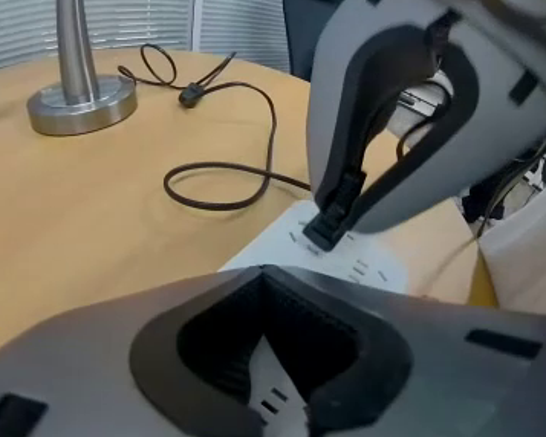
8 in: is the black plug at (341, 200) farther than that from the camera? no
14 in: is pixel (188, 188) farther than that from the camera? no
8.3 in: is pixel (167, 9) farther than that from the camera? yes
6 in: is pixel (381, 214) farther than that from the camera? no
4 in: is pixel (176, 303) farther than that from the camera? no
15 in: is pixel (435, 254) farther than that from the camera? no
